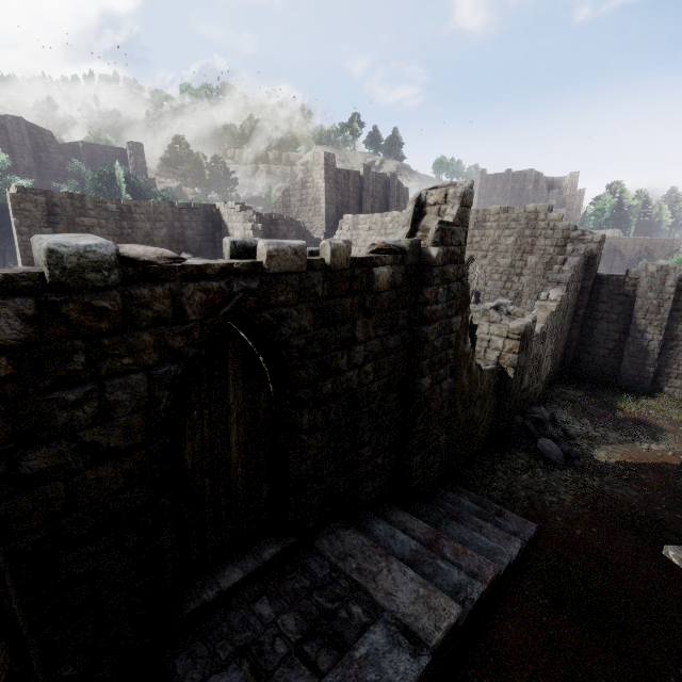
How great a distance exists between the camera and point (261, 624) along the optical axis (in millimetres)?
4578

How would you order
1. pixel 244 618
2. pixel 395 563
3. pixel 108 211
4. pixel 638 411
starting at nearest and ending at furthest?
pixel 244 618 < pixel 395 563 < pixel 638 411 < pixel 108 211

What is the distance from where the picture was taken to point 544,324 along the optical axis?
1412cm

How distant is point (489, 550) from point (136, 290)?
7.31 meters

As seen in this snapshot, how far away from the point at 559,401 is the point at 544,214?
9747 mm

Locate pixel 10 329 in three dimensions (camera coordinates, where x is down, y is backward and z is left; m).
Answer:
(-0.08, -2.53, 2.46)

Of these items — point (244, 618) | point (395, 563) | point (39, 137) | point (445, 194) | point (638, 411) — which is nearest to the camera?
point (244, 618)

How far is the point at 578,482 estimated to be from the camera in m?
10.1

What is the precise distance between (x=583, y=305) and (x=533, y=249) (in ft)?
12.8

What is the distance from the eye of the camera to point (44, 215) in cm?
1666

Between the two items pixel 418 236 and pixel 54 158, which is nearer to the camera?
pixel 418 236

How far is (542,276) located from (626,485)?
11.9 meters

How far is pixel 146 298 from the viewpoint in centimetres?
313

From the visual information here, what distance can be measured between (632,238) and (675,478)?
59350 millimetres

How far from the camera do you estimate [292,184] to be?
31.7 meters

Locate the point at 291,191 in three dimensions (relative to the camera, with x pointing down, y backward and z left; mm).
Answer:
(-14023, -31938, 4641)

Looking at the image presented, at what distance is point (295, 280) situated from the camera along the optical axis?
4340mm

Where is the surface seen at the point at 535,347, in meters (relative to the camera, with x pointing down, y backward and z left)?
(0.28, -13.58, -7.74)

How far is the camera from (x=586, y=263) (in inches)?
664

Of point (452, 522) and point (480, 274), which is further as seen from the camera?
point (480, 274)

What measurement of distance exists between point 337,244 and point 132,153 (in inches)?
1847

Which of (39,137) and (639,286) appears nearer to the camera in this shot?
(639,286)

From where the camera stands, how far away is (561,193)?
258ft
